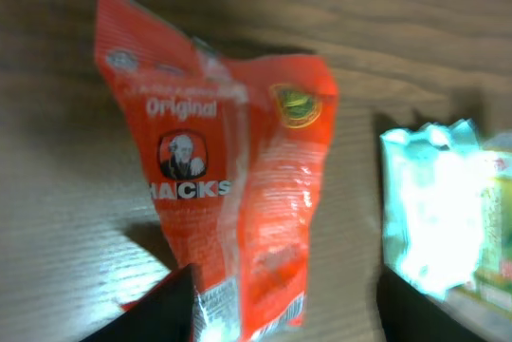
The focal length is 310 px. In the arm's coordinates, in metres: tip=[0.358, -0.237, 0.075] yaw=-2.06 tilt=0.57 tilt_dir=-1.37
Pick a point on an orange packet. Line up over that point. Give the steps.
Orange packet: at (229, 118)
Going straight down, the gripper lands at: (241, 242)
Error right in the image ≈ -0.005 m
Error up in the image ≈ 0.052 m
Image right, in the arm's axes = (cos(yaw), sin(yaw)) = (cos(-2.06), sin(-2.06)) = (-0.470, -0.883)
Image up, in the arm's axes = (-sin(yaw), cos(yaw)) = (0.883, -0.470)
Move = error right * image right + error up * image up = -0.005 * (-0.470, -0.883) + 0.052 * (0.883, -0.470) = (0.048, -0.020) m
Target = tip + move = (0.358, -0.237) + (0.048, -0.020) = (0.406, -0.257) m
Distance to move = sqrt(0.048^2 + (-0.020)^2) = 0.052 m
Already lined up (within 0.02 m)? 0.052 >= 0.02, so no
